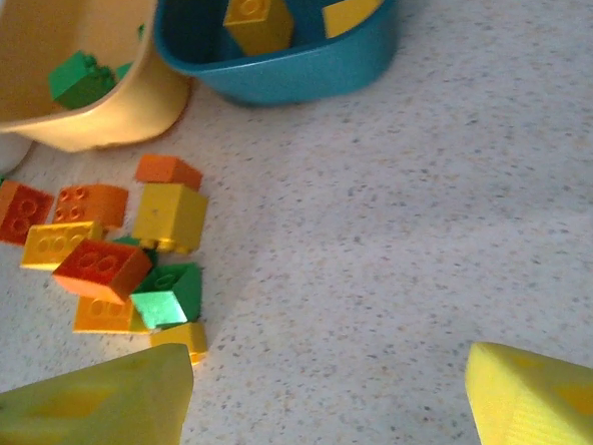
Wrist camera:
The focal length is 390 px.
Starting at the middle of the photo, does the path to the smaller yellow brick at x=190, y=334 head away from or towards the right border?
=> away from
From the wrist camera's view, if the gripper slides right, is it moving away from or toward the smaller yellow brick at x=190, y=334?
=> away from
